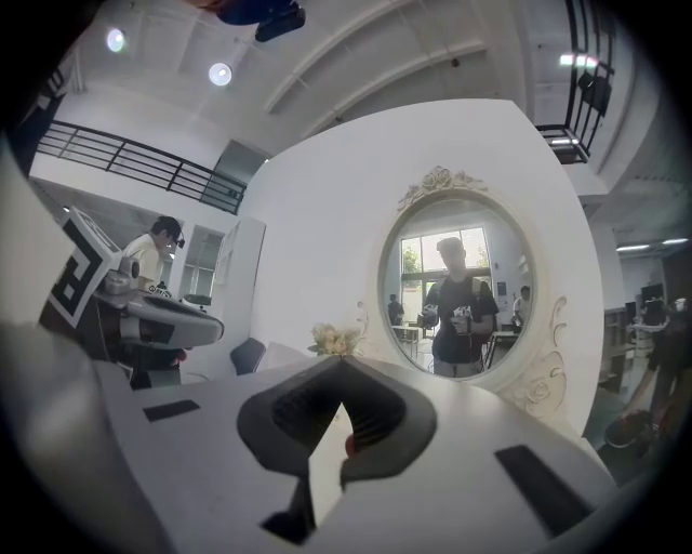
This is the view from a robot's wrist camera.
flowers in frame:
Yes
